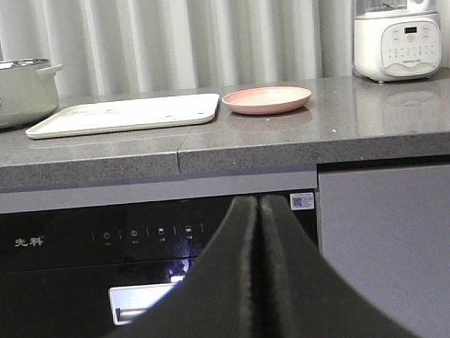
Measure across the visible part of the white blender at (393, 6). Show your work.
Real size ~ 20.9 cm
Edges: (354, 6), (434, 6)
Size in the image = 434 - 354 = 80 px
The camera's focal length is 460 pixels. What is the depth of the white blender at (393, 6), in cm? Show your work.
Depth = focal length * real size / size in the image = 460 * 20.9 / 80 = 120.2 cm
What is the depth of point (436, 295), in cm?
81.3
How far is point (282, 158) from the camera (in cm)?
74.5
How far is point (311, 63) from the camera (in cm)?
135.2
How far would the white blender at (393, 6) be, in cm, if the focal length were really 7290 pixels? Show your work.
Depth = focal length * real size / size in the image = 7290 * 20.9 / 80 = 1904.5 cm
